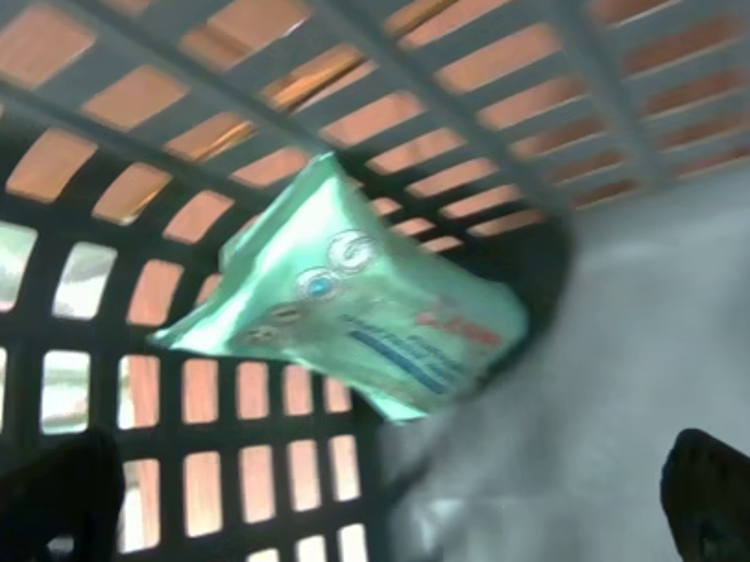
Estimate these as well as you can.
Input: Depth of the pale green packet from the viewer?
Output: 18.6 cm
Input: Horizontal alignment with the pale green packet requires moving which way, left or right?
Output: left
